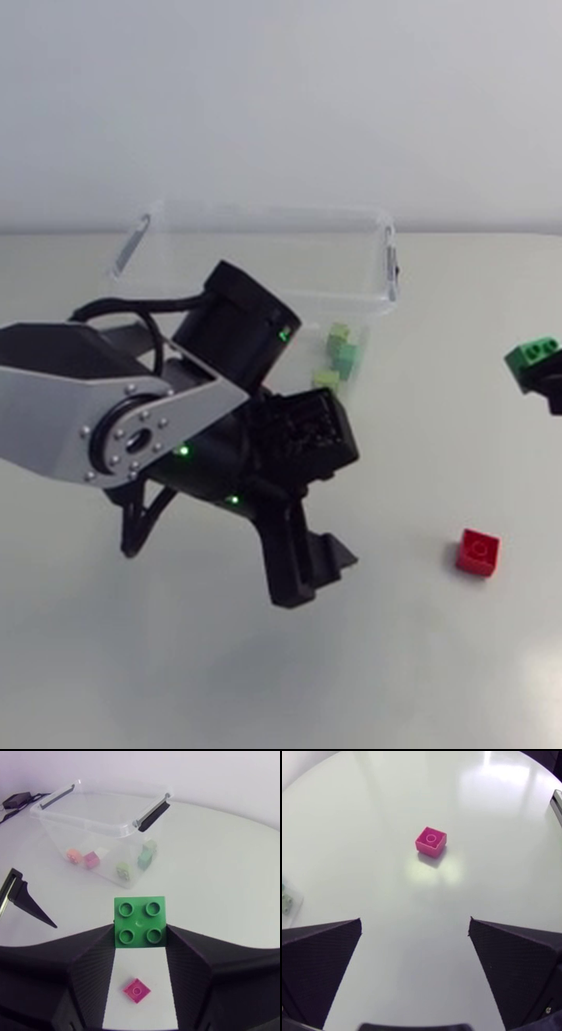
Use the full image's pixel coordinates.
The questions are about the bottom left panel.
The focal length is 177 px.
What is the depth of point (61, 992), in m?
0.038
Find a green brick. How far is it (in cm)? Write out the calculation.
Position in the image: (139, 921)
Endpoints: (113, 922), (166, 922)
Size in pixels = 166 - 113 = 53 px
Real size ≈ 3.3 cm
Distance from the camera = focal length · real size / size in pixels = 177 · 3.3 / 53 = 11.0 cm
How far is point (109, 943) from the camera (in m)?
0.090
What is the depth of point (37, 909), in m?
0.211
